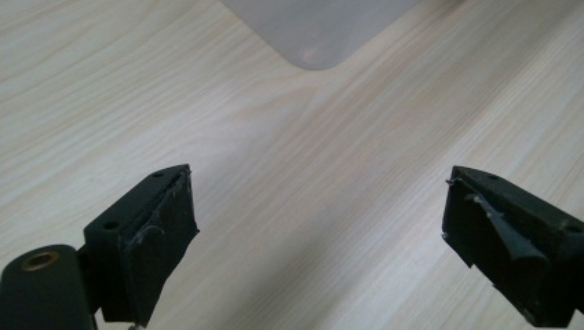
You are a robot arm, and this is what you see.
### what depth is the box @ <317, 32> at
Give it in cm.
22.3

### Need the farther of point <470, 237> and point <35, 142> from the camera.
point <35, 142>

### camera to point <170, 176> longer than camera to point <80, 32>? (yes/no)
no

